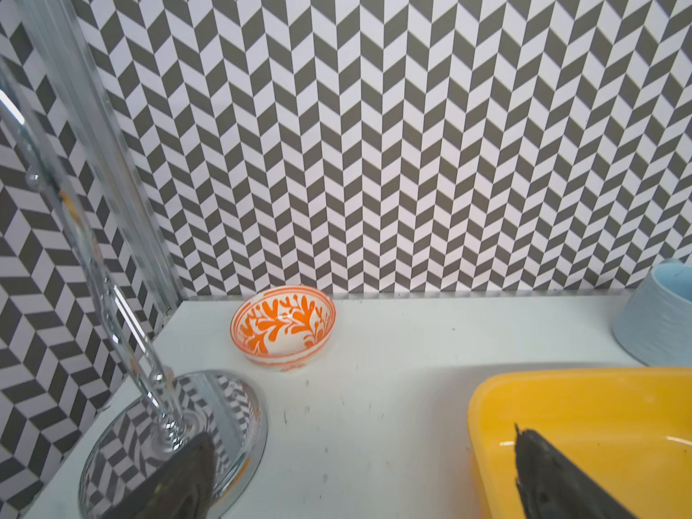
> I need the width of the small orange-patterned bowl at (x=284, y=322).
Approximately 11.2 centimeters.
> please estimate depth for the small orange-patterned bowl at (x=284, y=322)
Estimated at 38.7 centimeters.
